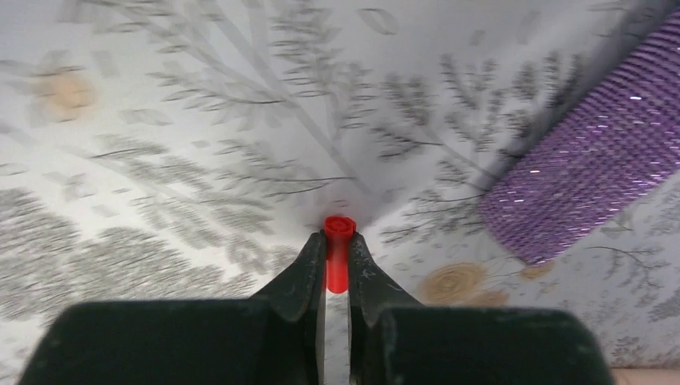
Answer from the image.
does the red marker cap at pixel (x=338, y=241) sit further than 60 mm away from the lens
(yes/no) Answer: yes
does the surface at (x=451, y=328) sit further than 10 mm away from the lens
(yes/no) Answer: yes
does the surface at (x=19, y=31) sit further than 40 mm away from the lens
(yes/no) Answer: yes
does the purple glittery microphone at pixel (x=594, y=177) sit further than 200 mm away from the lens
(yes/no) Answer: no
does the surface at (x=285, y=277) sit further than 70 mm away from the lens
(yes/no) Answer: yes
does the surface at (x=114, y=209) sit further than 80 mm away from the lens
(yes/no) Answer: yes
